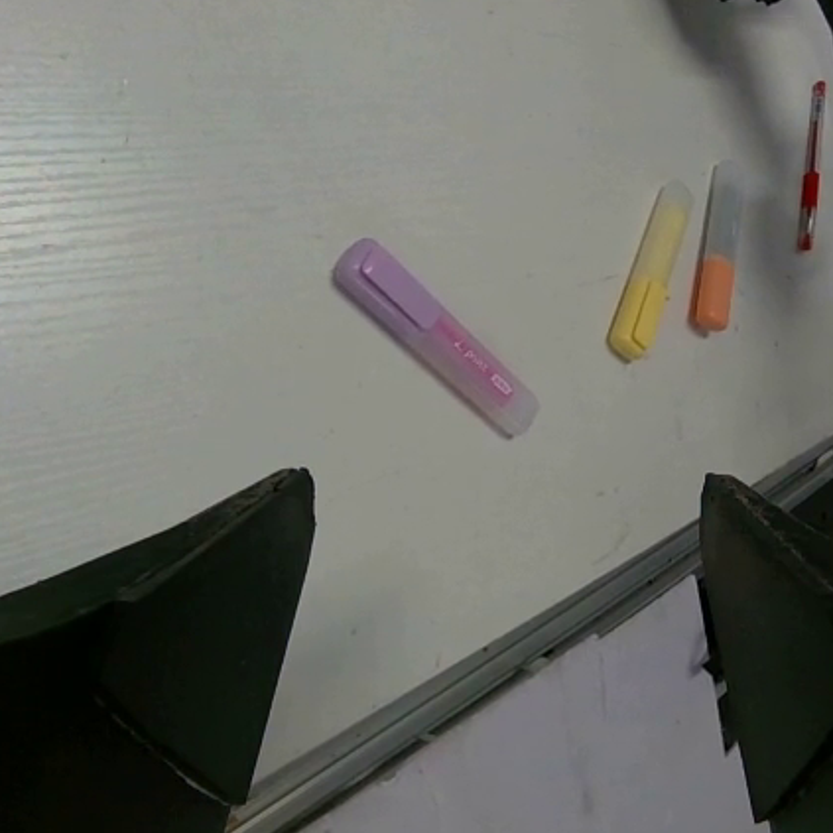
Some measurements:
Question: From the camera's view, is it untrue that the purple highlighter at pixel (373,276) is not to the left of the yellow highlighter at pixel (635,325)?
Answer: yes

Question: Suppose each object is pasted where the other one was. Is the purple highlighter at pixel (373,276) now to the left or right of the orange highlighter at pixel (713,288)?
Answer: right

